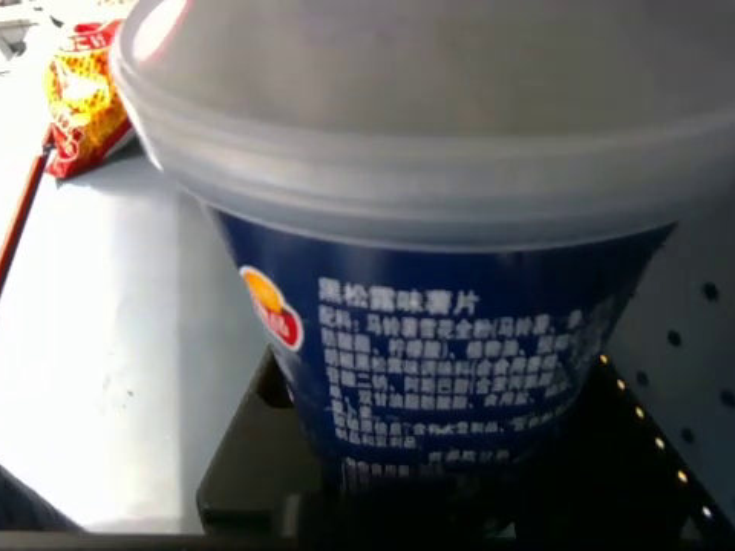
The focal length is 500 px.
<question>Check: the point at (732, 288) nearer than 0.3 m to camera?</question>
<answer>Yes</answer>
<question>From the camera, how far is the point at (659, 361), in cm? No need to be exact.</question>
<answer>19 cm</answer>
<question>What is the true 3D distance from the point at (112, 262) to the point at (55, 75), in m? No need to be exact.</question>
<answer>0.17 m</answer>
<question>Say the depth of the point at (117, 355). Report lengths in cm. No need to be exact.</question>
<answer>29 cm</answer>
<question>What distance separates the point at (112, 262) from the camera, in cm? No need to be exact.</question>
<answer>35 cm</answer>
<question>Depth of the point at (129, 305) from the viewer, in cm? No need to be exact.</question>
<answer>32 cm</answer>
